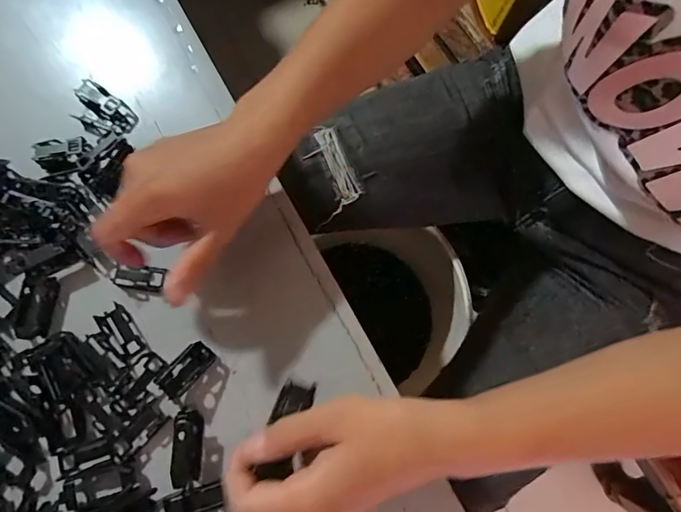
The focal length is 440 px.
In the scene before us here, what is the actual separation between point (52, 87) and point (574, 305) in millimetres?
644

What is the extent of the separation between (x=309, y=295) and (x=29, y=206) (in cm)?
21.5

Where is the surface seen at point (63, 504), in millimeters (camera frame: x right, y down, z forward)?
(-183, 164, 295)

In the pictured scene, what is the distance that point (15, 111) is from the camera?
0.561 meters

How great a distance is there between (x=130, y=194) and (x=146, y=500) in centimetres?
20.5

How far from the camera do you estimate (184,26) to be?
0.361m

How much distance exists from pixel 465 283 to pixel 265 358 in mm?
286

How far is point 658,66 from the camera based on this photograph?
22.4 cm

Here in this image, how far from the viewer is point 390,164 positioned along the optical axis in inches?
17.69

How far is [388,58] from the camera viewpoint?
0.316 meters

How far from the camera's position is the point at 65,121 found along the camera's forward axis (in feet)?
1.933

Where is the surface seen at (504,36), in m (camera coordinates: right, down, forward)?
(0.227, -0.303, 0.605)

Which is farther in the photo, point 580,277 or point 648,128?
point 580,277

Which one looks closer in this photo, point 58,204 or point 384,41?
point 384,41

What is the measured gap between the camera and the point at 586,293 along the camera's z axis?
41.6 centimetres

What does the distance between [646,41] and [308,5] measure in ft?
3.064

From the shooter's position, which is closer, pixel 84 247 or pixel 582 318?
pixel 84 247

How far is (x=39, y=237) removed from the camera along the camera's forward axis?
13.03 inches

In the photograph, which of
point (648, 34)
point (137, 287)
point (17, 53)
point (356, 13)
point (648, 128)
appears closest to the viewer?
point (648, 34)

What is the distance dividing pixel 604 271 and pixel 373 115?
26.9 centimetres

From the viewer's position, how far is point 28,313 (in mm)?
329

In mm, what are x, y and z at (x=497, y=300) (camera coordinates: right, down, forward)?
(193, 55, 540)

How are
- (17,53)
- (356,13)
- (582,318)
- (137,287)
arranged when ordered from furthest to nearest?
(17,53), (582,318), (137,287), (356,13)
